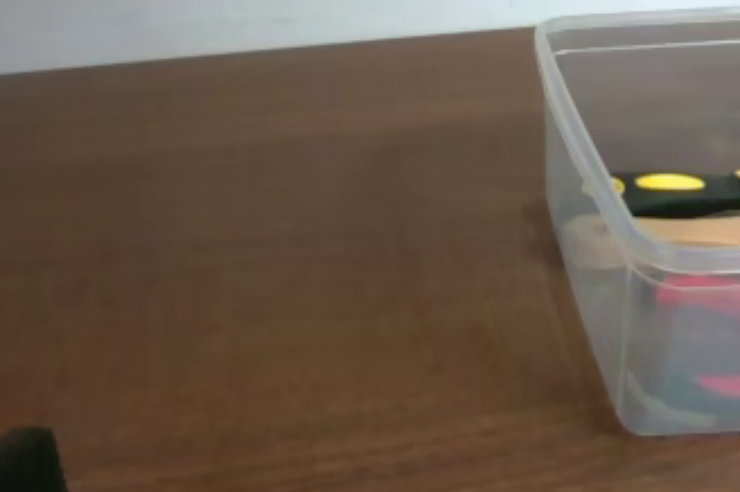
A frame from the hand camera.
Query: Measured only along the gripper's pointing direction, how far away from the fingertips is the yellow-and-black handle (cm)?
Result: Approximately 26.0 centimeters.
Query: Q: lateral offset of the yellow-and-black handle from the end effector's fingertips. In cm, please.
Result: About 12.3 centimeters right, I think.
